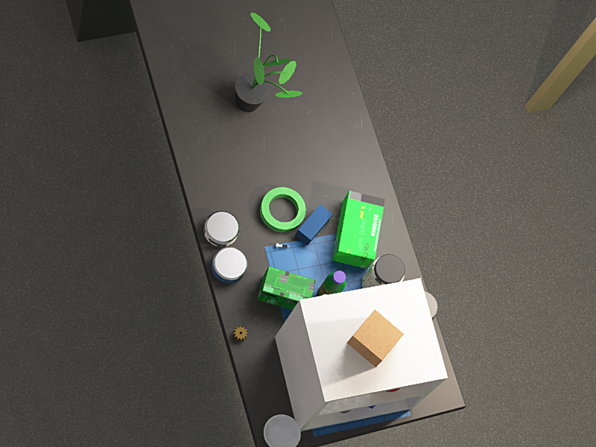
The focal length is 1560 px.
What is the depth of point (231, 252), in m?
3.797
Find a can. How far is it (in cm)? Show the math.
Pixel: (221, 229)
Edges: (213, 244), (229, 213)
Size in the image = sqrt((229 - 213)^2 + (244 - 213)^2) = 35 px
Physical size: about 8.8 cm
Depth = focal length * physical size / size in the image = 1560 * 8.8 / 35 = 392.2 cm
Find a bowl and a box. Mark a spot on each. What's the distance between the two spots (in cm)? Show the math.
Bowl: at (281, 431), depth: about 370.0 cm
Box: at (358, 229), depth: about 384.1 cm
Difference across the image: about 51.5 cm
Depth difference = 384.1 - 370.0 = 14.1 cm
Distance = sqrt(difference across the image^2 + depth difference^2) = sqrt(51.5^2 + 14.1^2) = 53.4 cm
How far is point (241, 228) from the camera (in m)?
3.862
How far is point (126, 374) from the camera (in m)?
4.609
